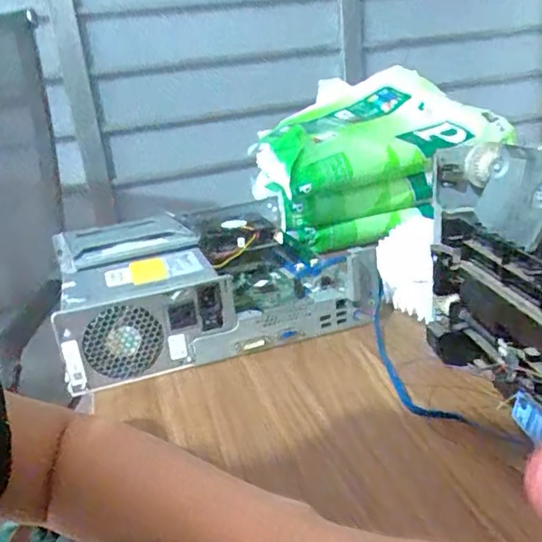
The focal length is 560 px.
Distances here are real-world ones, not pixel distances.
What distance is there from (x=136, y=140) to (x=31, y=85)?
592mm

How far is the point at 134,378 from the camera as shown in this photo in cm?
55.0

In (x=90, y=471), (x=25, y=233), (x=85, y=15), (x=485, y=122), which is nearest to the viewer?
(x=90, y=471)

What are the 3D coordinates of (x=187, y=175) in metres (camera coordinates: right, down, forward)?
(-0.232, -0.267, 1.559)

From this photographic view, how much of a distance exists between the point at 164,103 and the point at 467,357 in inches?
47.62

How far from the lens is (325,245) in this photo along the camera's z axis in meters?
0.869

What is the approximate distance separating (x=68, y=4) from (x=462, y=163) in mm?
1229

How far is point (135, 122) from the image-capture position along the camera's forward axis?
1.561 metres

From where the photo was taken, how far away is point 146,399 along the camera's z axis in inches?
20.97

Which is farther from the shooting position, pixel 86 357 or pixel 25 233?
pixel 25 233

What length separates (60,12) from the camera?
137.9 cm

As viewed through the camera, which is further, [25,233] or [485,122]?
[25,233]

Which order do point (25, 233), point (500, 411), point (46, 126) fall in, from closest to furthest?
point (500, 411) < point (46, 126) < point (25, 233)

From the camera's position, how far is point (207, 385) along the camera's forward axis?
54.4cm

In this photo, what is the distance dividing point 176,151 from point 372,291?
1085 millimetres

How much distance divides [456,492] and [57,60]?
1.399 metres

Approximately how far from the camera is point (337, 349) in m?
0.583

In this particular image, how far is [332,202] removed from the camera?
32.33 inches

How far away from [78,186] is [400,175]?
3.475ft

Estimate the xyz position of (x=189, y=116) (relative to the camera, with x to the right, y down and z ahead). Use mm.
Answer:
(-227, -430, 1553)

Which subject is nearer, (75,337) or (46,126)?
(75,337)

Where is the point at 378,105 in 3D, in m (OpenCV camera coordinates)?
(0.188, -0.290, 0.982)

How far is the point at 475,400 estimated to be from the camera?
466 mm
